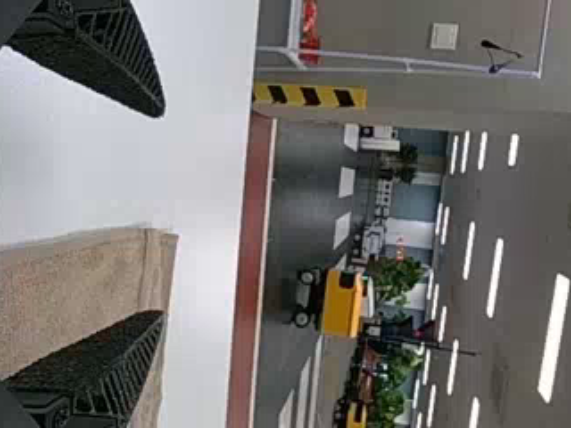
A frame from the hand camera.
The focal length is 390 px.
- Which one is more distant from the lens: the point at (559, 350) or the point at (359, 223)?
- The point at (359, 223).
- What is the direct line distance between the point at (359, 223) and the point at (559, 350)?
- Around 6.95m.
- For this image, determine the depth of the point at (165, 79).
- Around 0.37m.
